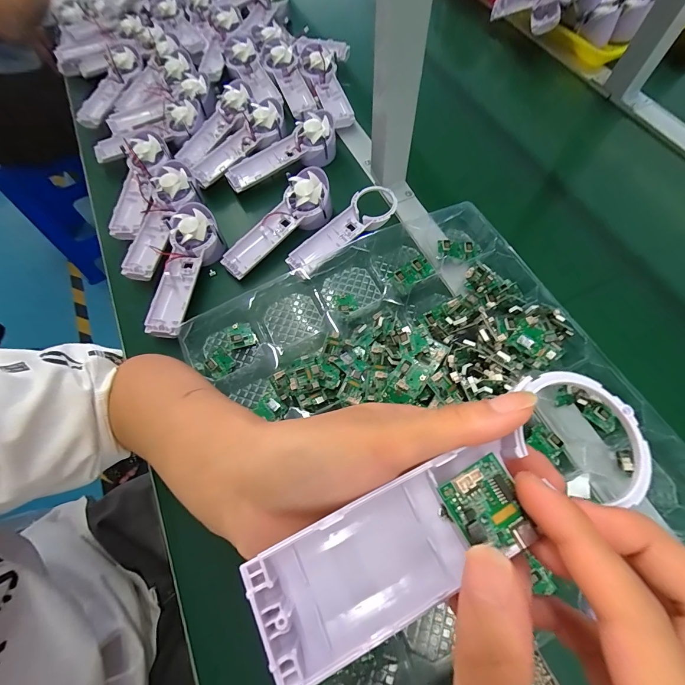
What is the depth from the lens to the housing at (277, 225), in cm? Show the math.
Edge pixels: (221, 260), (329, 189)
Physical size parallel to the image plane ~ 17.6 cm
Size in the image = sqrt((329 - 221)**2 + (260 - 189)**2) = 129 px
Focal length ~ 340 px
Depth = focal length * physical size / size in the image = 340 * 17.6 / 129 = 46.4 cm
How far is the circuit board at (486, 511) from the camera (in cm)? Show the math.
Edge pixels: (462, 470), (514, 555)
Physical size parallel to the image plane ~ 3.8 cm
Size in the image = sqrt((514 - 462)**2 + (555 - 470)**2) = 100 px
Depth = focal length * physical size / size in the image = 340 * 3.8 / 100 = 12.9 cm
